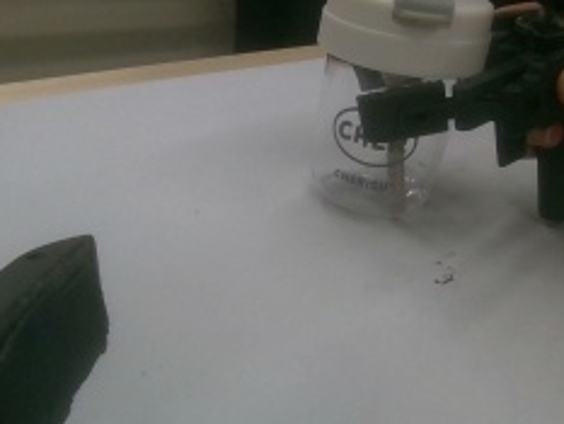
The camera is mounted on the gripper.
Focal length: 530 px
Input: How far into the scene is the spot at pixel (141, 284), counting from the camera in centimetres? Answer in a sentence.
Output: That's 22.2 centimetres.
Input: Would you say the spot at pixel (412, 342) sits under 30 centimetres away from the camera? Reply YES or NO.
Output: YES
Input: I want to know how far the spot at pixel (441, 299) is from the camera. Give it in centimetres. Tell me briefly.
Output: About 23.5 centimetres from the camera.
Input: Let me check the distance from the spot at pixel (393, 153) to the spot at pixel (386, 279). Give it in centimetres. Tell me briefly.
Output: About 6.3 centimetres, straight-line.
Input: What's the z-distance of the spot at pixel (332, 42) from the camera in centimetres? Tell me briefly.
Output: Around 24.6 centimetres.
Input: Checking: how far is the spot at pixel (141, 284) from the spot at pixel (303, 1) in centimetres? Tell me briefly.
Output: Just about 131.1 centimetres.
